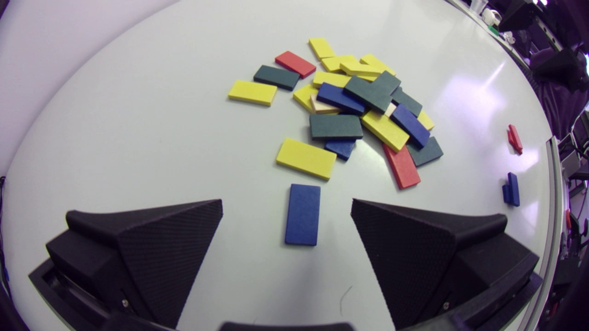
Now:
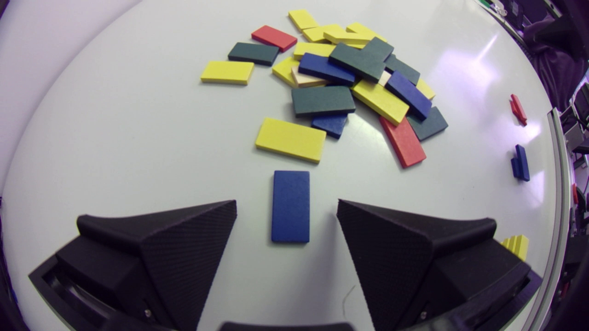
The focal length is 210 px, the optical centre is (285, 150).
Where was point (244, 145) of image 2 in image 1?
[265, 160]
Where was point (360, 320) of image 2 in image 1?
[357, 320]
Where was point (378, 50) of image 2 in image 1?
[387, 83]
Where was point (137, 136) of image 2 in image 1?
[165, 141]
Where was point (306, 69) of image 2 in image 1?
[323, 98]
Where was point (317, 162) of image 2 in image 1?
[327, 179]
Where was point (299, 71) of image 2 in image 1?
[317, 99]
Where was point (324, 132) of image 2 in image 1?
[335, 154]
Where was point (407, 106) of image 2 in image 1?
[407, 136]
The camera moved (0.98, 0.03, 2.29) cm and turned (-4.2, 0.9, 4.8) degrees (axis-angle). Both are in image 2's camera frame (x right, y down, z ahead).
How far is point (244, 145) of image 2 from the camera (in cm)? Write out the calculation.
Match in image 1: (265, 160)
Lens distortion: small
Without the rotation = (265, 160) rotated by (4.2, -0.9, -4.8) degrees = (262, 146)
Shift in x = 262 - 244 = 18 px
Pixels from centre = 262 - 285 = -23 px
Depth = (focal length * move right - pixels from centre * move ahead) / shift = (210 * 0.98 - (-23) * 2.29) / 18 = (205.8 - (-52.67)) / 18 = 258.47 / 18 = 14.4 cm
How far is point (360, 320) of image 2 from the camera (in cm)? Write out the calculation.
Match in image 1: (357, 320)
Lens distortion: too large to triangulate
Depth by eye ~ 8.9 cm
